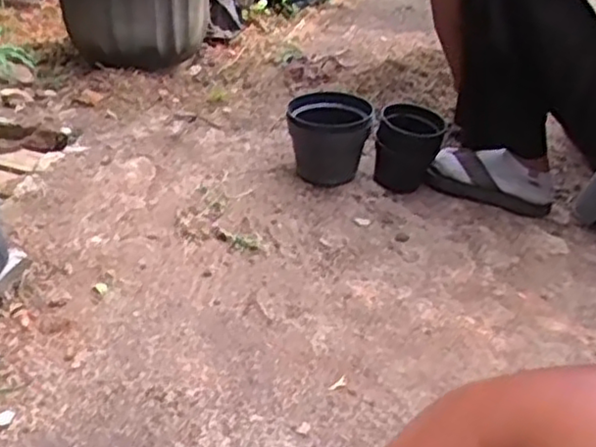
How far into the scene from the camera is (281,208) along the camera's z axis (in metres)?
1.433

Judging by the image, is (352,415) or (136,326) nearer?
(352,415)

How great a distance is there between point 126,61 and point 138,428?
127.8cm

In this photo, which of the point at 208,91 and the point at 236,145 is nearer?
the point at 236,145

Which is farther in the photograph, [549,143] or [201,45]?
[201,45]

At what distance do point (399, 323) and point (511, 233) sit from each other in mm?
342

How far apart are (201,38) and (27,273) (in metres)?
1.178

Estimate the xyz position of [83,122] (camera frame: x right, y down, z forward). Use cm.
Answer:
(-53.0, -25.1, 172.6)

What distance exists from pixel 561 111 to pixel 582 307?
402 millimetres

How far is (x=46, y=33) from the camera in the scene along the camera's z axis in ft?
8.379

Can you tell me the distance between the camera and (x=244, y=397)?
1.007 metres

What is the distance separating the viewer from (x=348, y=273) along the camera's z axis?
4.099 feet

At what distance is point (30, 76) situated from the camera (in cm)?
191.4

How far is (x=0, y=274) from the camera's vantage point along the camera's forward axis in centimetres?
113.5

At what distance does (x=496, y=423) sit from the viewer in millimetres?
320

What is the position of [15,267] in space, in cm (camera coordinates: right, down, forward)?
(-47.5, 7.3, 116.9)

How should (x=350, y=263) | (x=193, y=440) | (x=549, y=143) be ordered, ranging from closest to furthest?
1. (x=193, y=440)
2. (x=350, y=263)
3. (x=549, y=143)

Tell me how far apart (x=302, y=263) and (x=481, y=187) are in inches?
17.70

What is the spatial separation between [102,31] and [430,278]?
3.904 feet

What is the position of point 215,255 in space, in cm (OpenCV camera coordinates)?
(-15.2, 5.8, 128.1)

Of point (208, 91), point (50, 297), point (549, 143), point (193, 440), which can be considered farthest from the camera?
point (208, 91)

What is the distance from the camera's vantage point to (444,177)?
1.513 meters

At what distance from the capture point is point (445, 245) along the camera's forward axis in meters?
1.337
